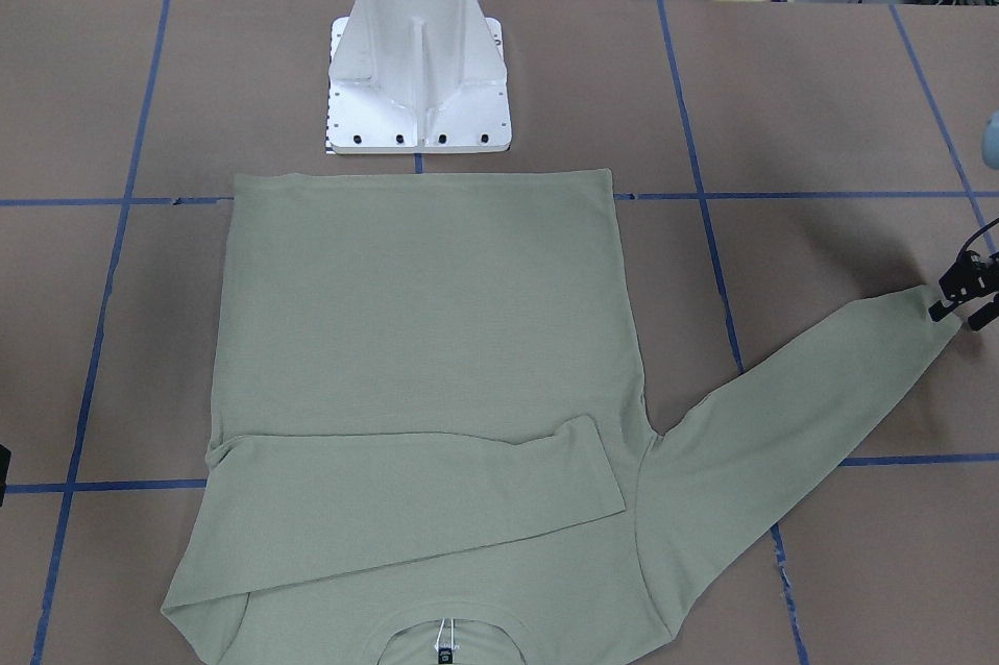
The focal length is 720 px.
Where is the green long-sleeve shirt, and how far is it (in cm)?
(442, 474), 83.3 cm
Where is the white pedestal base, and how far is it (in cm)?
(406, 75), 97.7 cm
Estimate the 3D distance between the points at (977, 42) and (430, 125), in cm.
93.3
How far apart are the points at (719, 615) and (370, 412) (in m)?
0.454
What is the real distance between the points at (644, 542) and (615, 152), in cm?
57.4
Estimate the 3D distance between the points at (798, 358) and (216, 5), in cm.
101.4
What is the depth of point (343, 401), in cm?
86.6
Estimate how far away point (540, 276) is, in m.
0.955
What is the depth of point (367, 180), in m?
1.006
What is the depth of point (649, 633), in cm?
76.5
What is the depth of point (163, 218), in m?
0.967
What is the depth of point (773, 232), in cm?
100.7
